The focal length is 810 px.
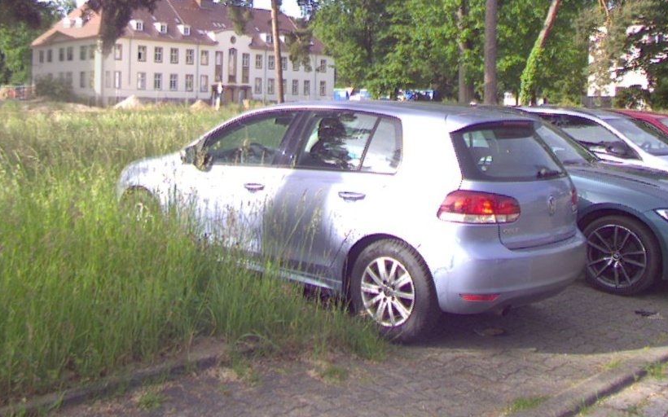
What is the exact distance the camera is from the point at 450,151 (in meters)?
5.06

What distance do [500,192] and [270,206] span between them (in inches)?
55.9

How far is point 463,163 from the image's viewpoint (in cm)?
509

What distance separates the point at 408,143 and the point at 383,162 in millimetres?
231

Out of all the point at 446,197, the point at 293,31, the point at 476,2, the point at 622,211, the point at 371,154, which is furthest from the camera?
the point at 293,31

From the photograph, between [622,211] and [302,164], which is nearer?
[302,164]

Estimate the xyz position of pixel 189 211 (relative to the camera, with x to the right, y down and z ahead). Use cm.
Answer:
(-95, 2, 529)

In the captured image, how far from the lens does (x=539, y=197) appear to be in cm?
523

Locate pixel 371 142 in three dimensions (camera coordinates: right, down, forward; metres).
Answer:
(0.25, -0.43, 5.48)

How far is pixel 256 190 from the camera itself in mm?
5471

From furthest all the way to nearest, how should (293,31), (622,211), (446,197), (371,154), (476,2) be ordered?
(293,31) → (476,2) → (622,211) → (371,154) → (446,197)

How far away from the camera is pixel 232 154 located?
6.12 meters

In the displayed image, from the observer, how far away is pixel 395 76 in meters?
78.7

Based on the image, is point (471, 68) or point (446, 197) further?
point (471, 68)

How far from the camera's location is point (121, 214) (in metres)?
5.06

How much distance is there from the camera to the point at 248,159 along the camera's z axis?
239 inches

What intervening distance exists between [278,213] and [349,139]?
0.71 metres

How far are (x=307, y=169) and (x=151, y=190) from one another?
4.02 feet

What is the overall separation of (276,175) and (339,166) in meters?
0.51

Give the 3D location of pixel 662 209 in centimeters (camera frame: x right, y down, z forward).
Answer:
(258, -1, 673)

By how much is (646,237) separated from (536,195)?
6.75 feet

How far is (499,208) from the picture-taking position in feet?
16.3

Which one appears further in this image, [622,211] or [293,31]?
[293,31]
